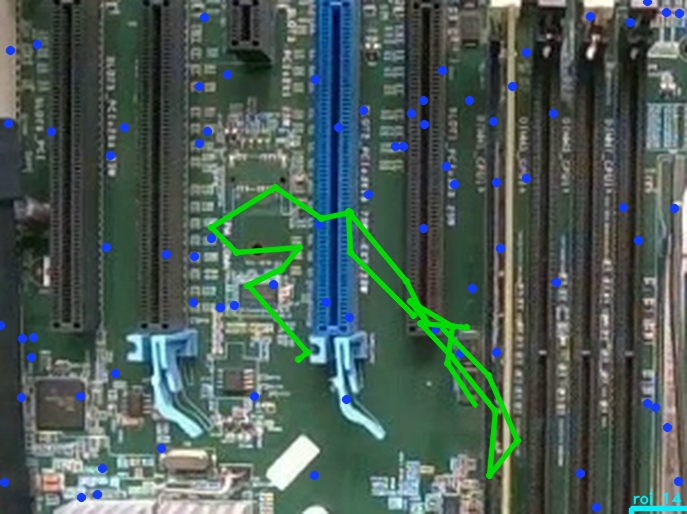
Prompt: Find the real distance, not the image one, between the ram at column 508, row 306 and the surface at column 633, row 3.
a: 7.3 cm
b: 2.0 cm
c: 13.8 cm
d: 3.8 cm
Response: a: 7.3 cm

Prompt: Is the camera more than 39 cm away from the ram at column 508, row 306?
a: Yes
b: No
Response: b: No

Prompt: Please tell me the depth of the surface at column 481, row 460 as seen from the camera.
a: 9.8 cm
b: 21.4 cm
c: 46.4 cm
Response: b: 21.4 cm

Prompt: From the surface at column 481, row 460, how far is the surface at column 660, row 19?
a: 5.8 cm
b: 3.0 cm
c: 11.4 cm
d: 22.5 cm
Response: c: 11.4 cm

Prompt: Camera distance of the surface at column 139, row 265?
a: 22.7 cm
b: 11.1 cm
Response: a: 22.7 cm

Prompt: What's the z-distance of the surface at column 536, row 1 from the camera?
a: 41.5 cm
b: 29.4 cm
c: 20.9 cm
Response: c: 20.9 cm

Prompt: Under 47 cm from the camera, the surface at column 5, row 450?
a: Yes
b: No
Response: a: Yes

